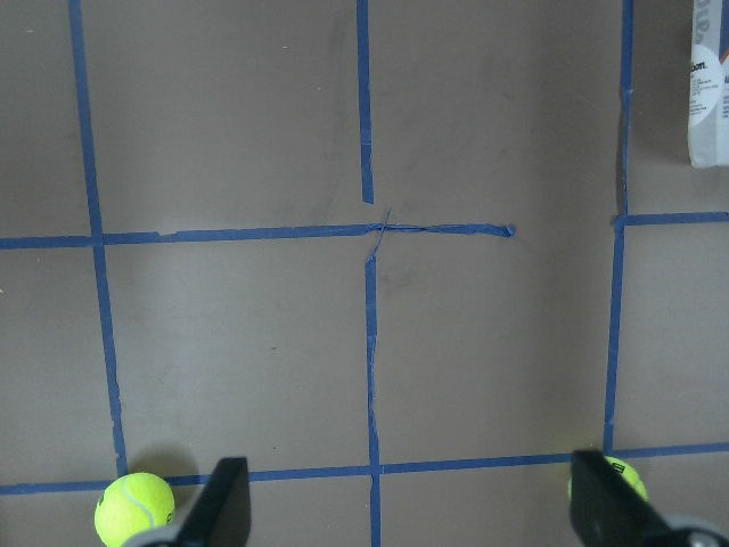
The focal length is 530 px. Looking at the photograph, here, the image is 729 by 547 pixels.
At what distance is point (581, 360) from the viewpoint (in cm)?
52.3

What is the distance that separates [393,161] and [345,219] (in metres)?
0.068

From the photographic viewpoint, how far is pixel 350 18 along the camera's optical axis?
0.456 meters

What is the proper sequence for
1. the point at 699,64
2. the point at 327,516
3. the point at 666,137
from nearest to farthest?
the point at 699,64, the point at 666,137, the point at 327,516

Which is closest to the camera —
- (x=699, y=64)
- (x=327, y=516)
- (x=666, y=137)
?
(x=699, y=64)

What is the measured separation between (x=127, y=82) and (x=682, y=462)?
653 mm

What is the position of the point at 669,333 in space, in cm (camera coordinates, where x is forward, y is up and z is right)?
(52.4, -5.7, 30.1)

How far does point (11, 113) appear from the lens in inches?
17.78

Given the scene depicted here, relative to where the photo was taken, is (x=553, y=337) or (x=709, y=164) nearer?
(x=709, y=164)

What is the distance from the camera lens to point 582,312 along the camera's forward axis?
515mm

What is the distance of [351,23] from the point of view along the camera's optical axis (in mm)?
456

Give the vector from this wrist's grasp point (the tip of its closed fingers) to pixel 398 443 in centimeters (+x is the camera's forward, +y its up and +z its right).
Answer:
(36.5, -11.0, 2.0)

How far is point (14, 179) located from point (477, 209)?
41.3 cm

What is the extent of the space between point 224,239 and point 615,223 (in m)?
0.366

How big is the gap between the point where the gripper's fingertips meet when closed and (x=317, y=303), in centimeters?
34.2

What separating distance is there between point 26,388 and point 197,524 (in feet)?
1.562

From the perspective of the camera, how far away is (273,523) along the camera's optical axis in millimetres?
532

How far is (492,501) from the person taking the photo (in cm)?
54.3

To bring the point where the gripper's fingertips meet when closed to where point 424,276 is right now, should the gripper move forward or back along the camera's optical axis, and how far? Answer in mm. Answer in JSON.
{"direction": "forward", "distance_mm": 338}

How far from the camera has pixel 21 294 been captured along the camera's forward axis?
1.568ft

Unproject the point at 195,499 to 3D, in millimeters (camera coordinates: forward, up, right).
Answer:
(522, -222, -169)

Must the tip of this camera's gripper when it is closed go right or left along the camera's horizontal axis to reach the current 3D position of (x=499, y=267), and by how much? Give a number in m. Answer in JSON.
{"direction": "right", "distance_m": 0.114}

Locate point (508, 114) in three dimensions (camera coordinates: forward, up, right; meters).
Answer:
(0.478, 0.145, 0.129)

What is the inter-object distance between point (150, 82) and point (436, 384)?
37.8 centimetres

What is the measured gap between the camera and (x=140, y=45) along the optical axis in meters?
0.449
